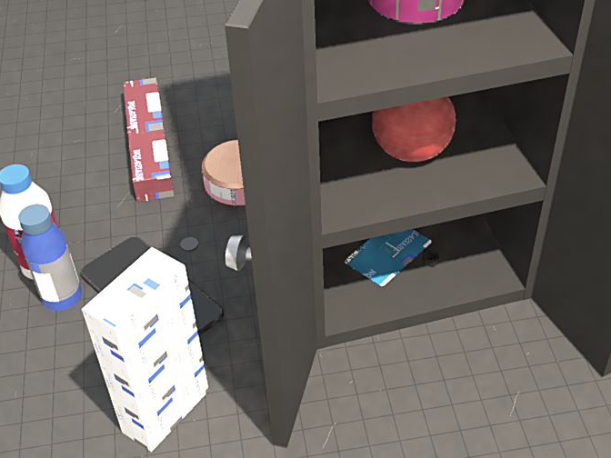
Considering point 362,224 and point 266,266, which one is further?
point 362,224

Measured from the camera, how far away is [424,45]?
2.496 ft

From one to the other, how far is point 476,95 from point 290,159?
33.5 centimetres

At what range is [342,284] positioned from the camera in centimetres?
96.7

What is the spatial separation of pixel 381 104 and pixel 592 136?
18.9 cm

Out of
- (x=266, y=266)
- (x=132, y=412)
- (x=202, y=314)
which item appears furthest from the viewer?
(x=202, y=314)

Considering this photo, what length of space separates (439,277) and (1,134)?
23.41 inches

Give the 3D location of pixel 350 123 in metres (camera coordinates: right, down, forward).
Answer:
(0.045, -0.106, 0.923)

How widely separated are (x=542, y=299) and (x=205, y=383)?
35.2 centimetres

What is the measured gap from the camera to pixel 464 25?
77.9 centimetres

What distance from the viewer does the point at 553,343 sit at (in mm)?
925

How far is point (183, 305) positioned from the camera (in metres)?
0.796

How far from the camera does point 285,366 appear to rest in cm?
78.3

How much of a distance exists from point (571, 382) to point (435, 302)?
0.510 ft

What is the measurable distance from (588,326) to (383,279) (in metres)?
0.214

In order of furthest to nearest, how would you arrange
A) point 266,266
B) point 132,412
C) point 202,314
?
point 202,314 → point 132,412 → point 266,266

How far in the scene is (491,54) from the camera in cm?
74.9

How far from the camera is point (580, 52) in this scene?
0.744 meters

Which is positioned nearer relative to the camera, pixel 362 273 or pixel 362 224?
pixel 362 224

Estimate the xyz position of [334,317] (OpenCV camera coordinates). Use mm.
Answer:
(29, 90, 937)

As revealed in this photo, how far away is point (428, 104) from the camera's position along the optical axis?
0.831 m

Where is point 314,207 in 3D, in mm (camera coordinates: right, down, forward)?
(7, -18, 789)
